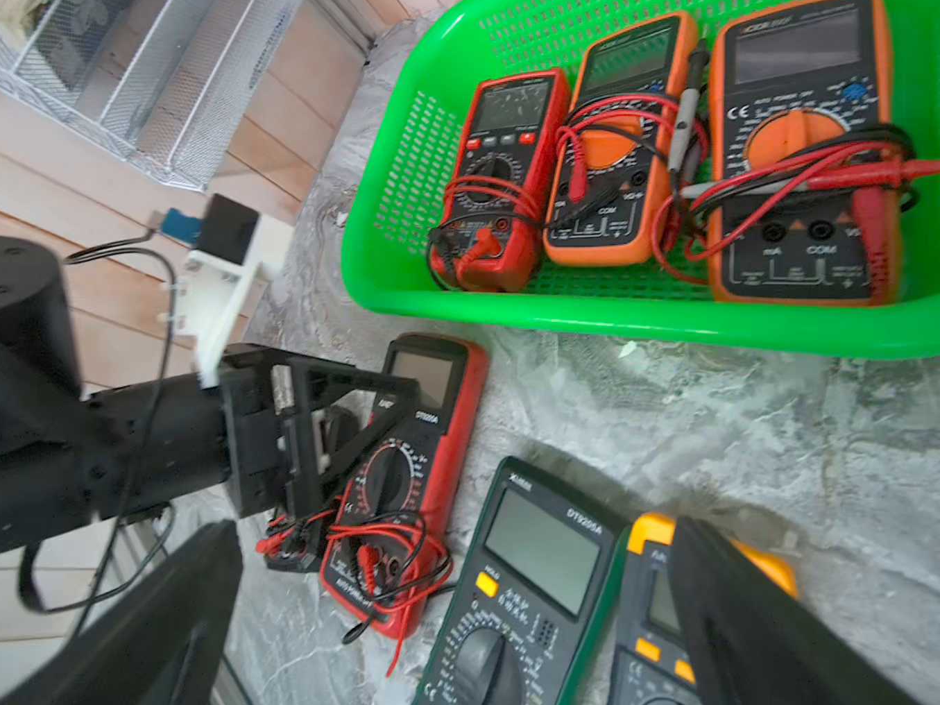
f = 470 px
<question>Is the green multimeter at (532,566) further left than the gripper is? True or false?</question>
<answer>false</answer>
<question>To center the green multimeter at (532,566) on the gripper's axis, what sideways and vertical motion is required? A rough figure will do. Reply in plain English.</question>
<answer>In the gripper frame, pointing the fingers straight at the green multimeter at (532,566) calls for a shift of 0.04 metres to the right and 0.16 metres down.</answer>
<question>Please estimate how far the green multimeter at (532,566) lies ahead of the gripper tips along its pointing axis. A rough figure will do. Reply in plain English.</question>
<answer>Only counting the approach direction, the green multimeter at (532,566) is forward of the fingertip plane by 0.11 metres.</answer>
